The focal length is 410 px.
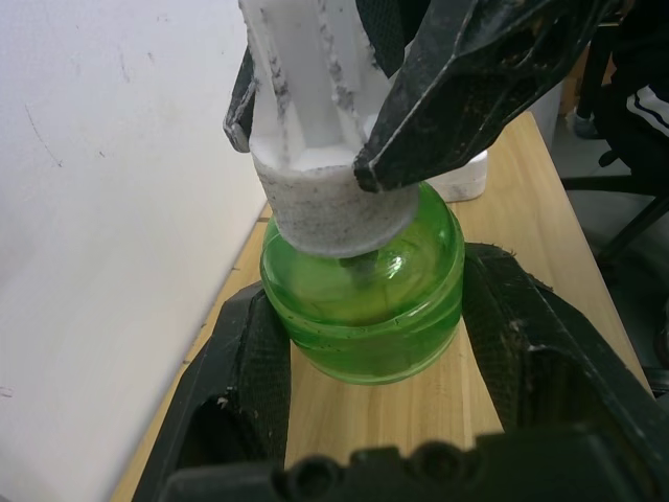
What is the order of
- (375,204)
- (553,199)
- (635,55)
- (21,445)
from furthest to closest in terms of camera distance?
(635,55)
(553,199)
(21,445)
(375,204)

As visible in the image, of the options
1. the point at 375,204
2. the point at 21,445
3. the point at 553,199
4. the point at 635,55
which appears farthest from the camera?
the point at 635,55

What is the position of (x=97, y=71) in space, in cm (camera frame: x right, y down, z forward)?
(-13.9, -10.5, 24.0)

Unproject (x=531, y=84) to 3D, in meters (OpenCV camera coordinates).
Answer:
(0.032, -0.027, 0.066)

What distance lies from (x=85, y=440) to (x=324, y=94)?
0.916 ft

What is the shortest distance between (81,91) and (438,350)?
245 millimetres

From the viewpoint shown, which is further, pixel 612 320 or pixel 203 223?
pixel 203 223

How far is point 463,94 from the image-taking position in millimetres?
61

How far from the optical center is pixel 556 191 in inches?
14.21

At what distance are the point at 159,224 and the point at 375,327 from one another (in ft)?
0.884

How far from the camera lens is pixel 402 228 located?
0.228ft

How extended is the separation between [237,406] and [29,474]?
235mm

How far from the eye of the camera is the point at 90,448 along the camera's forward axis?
0.830 ft

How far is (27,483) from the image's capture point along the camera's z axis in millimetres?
215

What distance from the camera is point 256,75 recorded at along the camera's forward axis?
61mm

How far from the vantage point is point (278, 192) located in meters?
0.065

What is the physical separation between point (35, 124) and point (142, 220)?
93mm

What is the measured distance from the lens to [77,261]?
0.775ft

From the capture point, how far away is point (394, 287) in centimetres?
7.3

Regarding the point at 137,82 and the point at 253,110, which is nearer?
the point at 253,110

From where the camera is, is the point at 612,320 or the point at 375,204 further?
the point at 612,320

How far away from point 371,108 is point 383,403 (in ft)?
0.669

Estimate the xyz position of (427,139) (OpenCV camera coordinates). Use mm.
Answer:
(14, -16, 61)
